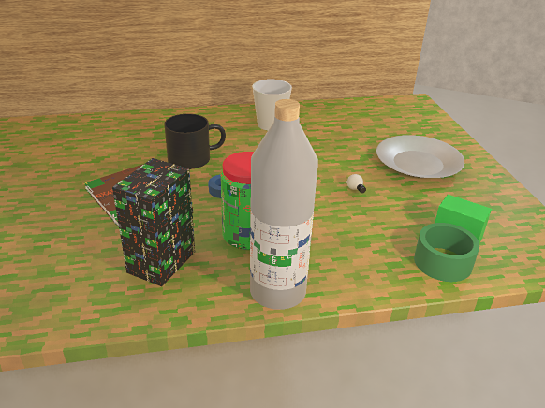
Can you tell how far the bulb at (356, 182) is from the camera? about 106.0 centimetres
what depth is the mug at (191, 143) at about 109.6 centimetres
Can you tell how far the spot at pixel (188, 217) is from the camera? about 85.4 centimetres
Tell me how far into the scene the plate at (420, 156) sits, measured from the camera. about 119.4 centimetres
